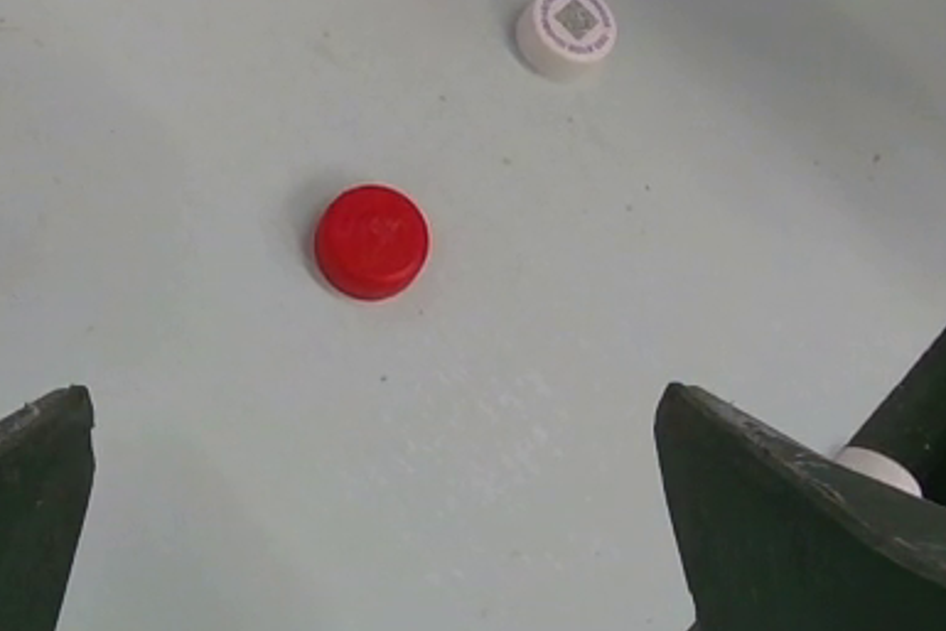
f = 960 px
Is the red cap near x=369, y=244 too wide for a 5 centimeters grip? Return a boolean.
False
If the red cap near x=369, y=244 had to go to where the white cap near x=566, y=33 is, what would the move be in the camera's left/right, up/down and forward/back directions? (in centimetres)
Right by 6.1 centimeters, up by 6.9 centimeters and forward by 3.6 centimeters.
